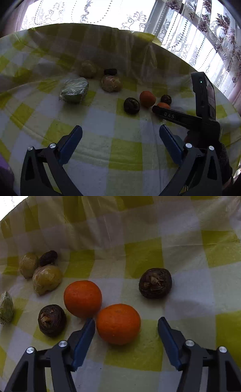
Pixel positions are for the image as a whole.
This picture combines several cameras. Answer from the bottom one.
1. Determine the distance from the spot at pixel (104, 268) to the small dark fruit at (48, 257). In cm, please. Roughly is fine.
From the spot at pixel (104, 268) to the small dark fruit at (48, 257) it is 11 cm.
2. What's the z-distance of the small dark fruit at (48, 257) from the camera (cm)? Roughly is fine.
The camera sees the small dark fruit at (48, 257) at a depth of 19 cm.
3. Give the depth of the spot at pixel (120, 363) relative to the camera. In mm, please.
Relative to the camera, the spot at pixel (120, 363) sits at a depth of 106 mm.
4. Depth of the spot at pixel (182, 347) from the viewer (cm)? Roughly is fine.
The depth of the spot at pixel (182, 347) is 7 cm.
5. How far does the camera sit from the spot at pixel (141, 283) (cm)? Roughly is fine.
Looking through the camera, the spot at pixel (141, 283) is about 14 cm away.
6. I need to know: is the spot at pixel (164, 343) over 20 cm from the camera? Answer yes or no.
no
